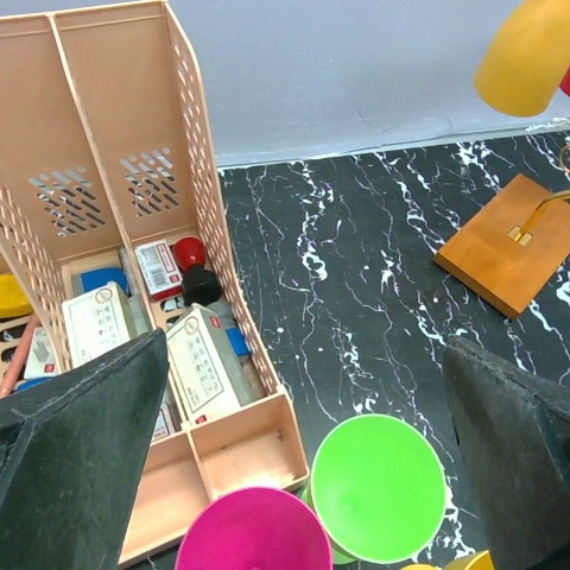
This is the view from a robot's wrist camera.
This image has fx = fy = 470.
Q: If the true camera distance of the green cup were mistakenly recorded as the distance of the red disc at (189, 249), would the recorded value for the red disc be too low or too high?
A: too low
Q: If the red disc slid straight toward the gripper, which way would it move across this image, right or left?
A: right
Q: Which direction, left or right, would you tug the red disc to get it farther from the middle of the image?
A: left
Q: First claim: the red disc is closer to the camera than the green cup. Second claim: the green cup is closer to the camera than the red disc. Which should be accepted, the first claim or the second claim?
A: the second claim
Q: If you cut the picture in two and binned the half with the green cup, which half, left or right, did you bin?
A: right
